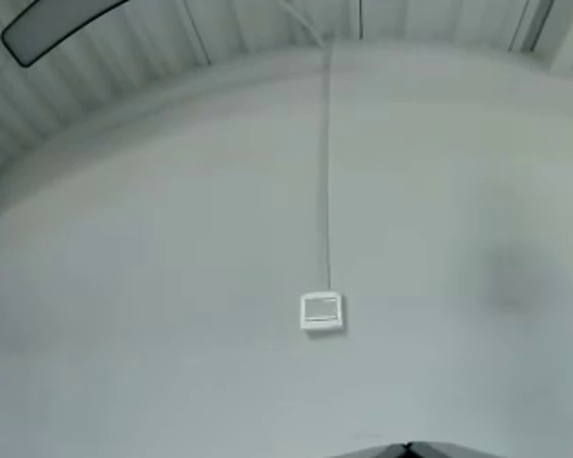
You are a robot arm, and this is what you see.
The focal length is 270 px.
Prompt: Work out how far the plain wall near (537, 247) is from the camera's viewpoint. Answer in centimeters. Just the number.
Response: 48.1

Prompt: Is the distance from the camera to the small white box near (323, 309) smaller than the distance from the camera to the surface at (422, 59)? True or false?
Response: True

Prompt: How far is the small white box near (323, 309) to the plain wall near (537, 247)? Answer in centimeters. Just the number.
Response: 54.2

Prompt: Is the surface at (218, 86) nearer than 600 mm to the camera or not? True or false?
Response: False

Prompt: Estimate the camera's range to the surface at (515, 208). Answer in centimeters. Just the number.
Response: 54.9

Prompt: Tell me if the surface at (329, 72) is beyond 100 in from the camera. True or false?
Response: False

